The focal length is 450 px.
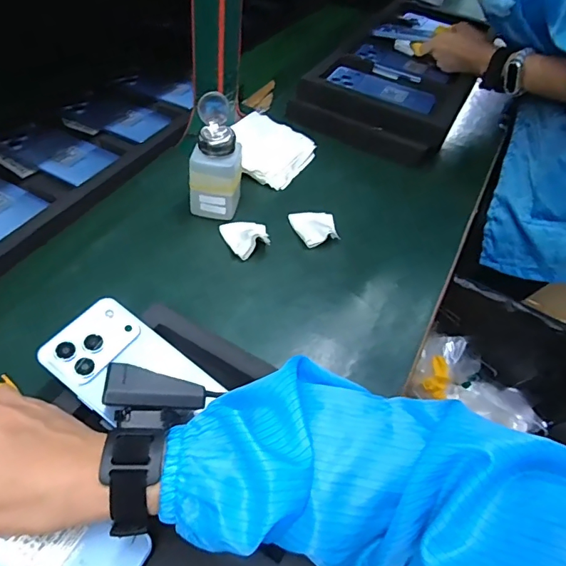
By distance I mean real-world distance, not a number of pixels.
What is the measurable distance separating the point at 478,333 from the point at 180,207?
20.59 inches

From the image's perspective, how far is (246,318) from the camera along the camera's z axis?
44.9cm

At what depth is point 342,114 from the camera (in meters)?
0.659

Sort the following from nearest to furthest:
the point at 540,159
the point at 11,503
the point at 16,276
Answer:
the point at 11,503
the point at 16,276
the point at 540,159

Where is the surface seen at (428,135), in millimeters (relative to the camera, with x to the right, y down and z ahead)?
(194, -199, 613)

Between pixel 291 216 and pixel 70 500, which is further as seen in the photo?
pixel 291 216

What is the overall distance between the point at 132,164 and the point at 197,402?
0.361 metres

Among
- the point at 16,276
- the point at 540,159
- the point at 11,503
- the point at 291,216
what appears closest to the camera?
the point at 11,503

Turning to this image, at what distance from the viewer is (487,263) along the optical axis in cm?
82.0

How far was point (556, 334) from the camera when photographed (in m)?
0.685

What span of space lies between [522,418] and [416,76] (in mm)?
551

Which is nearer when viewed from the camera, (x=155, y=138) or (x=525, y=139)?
(x=155, y=138)

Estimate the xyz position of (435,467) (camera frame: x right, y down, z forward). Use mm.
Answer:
(87, 107, 269)

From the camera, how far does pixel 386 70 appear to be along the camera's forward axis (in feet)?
2.421

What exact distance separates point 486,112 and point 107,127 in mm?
620

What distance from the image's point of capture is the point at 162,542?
308mm

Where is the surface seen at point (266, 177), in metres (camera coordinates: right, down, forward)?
(-0.022, -0.135, 0.577)

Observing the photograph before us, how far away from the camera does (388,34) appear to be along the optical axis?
76.8cm

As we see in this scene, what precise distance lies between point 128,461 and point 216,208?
314mm

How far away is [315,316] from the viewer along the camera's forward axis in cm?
45.6

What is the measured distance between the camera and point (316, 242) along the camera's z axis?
0.517 m

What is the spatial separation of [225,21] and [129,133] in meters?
0.192

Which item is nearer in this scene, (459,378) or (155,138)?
(155,138)
